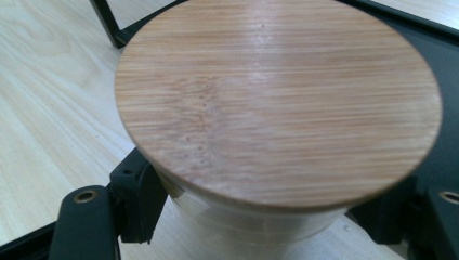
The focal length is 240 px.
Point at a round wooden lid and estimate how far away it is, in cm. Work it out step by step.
Position in the image: (277, 98)
Endpoints: (118, 106), (440, 106)
Size in pixels = 440 - 118 = 322 px
Physical size ~ 7.0 cm
Depth = focal length * physical size / size in pixels = 240 * 7.0 / 322 = 5.2 cm
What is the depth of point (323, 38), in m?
0.062
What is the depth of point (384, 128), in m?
0.048
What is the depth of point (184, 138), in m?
0.047
